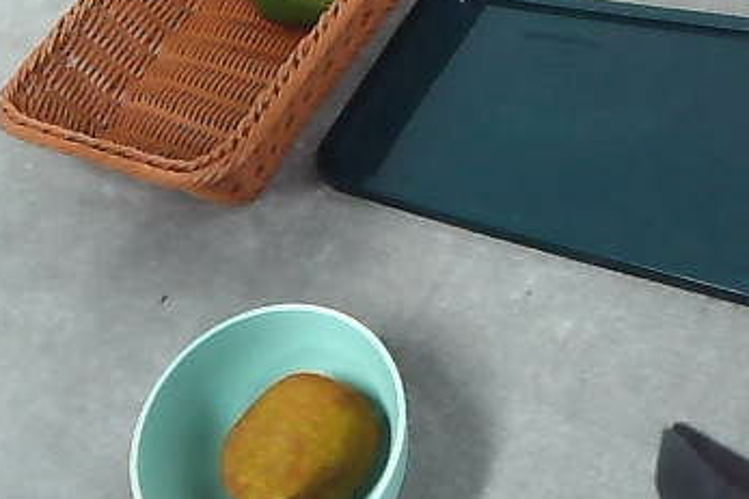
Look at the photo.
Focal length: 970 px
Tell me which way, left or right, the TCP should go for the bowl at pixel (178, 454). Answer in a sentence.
I'd say left.
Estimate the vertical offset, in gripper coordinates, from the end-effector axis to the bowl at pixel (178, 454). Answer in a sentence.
The up/down move of the end effector in its own frame that lines it up with the bowl at pixel (178, 454) is 18.1 centimetres down.
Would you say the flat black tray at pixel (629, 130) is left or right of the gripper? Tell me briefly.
Looks like right.
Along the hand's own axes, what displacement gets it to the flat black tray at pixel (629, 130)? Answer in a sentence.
Move the gripper 16.6 centimetres right, 6.2 centimetres down and 37.2 centimetres forward.
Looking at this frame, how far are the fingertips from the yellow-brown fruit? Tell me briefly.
28.7 centimetres from the fingertips.
